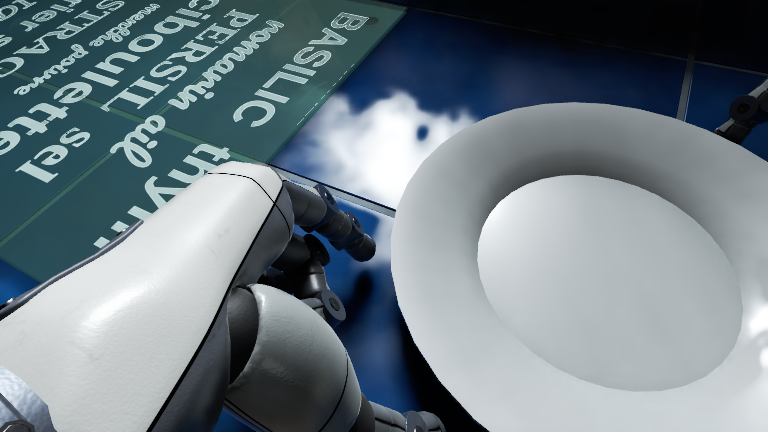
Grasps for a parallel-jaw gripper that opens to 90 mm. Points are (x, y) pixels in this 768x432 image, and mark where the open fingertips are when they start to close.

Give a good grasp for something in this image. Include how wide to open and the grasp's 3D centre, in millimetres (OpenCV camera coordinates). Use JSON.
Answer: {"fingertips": [[6, 171], [81, 188]], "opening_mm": 65, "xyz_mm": [-225, -24, 284]}

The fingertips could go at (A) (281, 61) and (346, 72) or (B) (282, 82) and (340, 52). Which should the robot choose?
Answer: A

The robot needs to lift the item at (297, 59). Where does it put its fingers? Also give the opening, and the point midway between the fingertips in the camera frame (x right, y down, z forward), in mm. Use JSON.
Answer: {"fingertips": [[286, 58], [343, 72]], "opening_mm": 55, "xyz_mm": [-56, -121, 344]}

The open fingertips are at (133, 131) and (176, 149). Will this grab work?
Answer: Yes

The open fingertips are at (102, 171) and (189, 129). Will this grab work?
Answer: Yes

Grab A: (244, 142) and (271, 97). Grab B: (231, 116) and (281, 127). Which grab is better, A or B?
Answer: B

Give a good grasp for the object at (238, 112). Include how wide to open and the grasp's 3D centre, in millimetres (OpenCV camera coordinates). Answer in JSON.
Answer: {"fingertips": [[230, 112], [287, 126]], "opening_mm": 50, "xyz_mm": [-90, -69, 307]}

